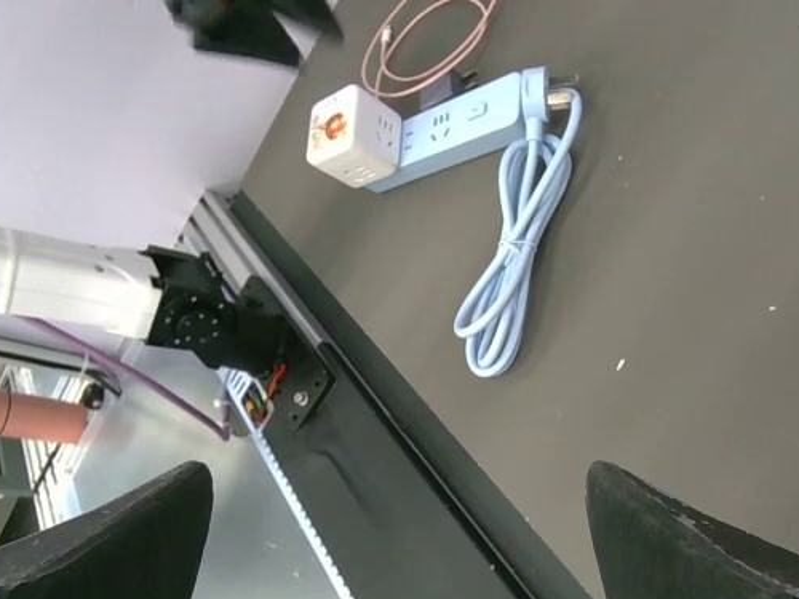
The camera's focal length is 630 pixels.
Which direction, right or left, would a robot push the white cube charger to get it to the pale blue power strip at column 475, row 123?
Right
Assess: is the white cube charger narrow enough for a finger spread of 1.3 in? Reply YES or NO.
NO
